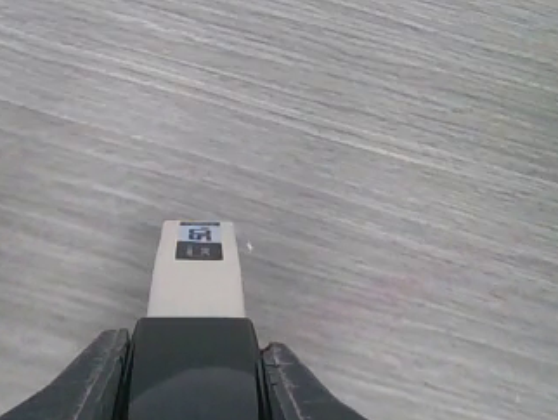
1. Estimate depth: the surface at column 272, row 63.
Roughly 0.284m.
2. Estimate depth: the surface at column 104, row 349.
Roughly 0.130m.
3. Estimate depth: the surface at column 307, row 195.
Roughly 0.266m.
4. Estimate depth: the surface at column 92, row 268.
Roughly 0.244m.
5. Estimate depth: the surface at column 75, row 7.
Roughly 0.280m.
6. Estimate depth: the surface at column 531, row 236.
Roughly 0.275m.
